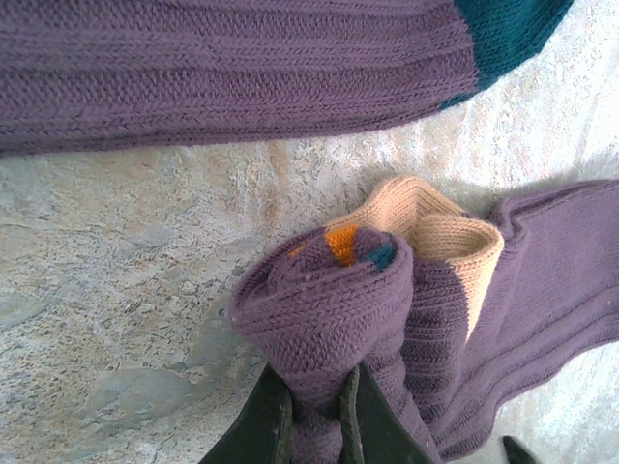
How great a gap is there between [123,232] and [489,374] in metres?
0.146

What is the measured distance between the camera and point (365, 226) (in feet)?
0.319

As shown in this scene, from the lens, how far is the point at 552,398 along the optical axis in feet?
0.637

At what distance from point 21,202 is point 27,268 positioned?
13 millimetres

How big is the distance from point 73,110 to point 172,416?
0.077 meters

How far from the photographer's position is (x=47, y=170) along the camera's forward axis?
74 mm

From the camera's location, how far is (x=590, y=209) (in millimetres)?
162

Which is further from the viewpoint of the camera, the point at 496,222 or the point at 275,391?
the point at 496,222

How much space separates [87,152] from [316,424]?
7.4 centimetres

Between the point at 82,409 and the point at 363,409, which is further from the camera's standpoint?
the point at 82,409

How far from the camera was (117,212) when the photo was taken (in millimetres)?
82

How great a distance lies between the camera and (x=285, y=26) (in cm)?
8.0

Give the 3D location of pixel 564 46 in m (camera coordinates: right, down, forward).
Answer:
(0.093, -0.068, 0.136)

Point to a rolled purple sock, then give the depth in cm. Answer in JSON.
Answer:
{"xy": [330, 300], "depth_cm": 7.5}

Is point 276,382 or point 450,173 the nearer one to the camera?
point 276,382

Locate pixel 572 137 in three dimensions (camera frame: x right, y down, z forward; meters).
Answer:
(0.106, -0.039, 0.151)

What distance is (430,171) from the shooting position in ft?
0.394

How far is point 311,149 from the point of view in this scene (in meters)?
0.100
